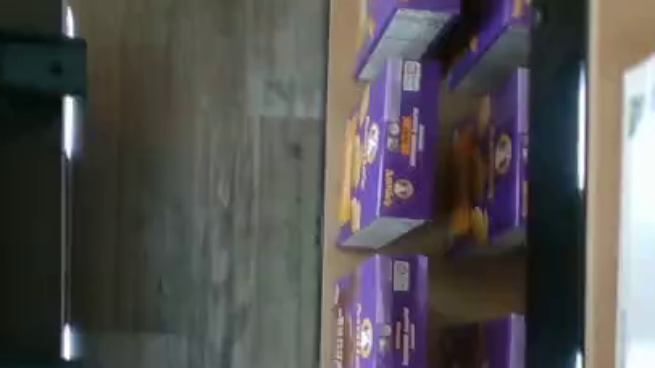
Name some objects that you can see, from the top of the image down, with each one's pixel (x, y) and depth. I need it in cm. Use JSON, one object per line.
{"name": "purple box", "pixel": [392, 136], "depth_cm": 82.7}
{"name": "purple box", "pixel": [489, 152], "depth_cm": 90.9}

